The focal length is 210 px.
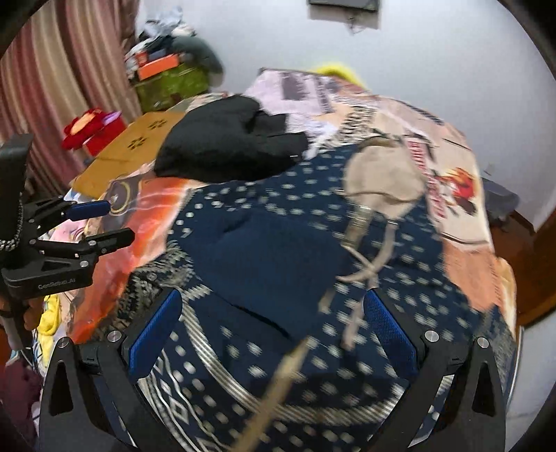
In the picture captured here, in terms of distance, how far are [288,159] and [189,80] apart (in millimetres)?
1456

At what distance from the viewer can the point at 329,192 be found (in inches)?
11.40

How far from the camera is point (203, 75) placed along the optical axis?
4.200 feet

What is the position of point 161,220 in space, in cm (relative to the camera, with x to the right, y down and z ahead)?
(-18.1, -1.6, 32.1)

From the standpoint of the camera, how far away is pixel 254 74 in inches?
48.96

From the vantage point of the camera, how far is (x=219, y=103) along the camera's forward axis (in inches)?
16.66

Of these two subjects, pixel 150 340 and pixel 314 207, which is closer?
pixel 150 340

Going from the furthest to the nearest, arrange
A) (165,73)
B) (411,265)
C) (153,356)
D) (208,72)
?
(208,72)
(165,73)
(411,265)
(153,356)

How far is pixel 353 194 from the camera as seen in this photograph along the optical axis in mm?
258

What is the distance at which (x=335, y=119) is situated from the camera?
0.485 meters

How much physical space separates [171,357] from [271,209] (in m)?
0.218

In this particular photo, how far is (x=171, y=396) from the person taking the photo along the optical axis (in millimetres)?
137

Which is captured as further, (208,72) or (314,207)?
(208,72)

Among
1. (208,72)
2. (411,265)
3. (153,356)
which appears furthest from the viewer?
(208,72)

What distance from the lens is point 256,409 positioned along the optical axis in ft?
0.456

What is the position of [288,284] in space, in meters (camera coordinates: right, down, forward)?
(0.019, 0.059, 0.226)

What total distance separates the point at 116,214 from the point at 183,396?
31.8 cm

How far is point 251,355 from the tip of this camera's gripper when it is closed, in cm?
10.0

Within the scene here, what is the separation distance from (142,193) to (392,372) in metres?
0.443

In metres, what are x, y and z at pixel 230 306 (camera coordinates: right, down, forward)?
(-0.043, 0.081, 0.213)

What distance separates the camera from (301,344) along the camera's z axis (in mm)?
189

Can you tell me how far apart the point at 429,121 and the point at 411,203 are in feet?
1.368

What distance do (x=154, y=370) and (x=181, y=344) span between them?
0.044 m

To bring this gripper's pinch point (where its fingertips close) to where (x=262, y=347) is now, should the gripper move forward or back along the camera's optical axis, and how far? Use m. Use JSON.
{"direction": "forward", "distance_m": 0.057}

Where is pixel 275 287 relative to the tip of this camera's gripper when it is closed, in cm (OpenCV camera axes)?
(0.3, 2.6, 9.7)

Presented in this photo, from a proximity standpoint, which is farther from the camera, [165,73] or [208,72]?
[208,72]

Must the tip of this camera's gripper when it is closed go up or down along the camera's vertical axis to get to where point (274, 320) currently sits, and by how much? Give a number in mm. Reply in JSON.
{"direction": "down", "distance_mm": 55}
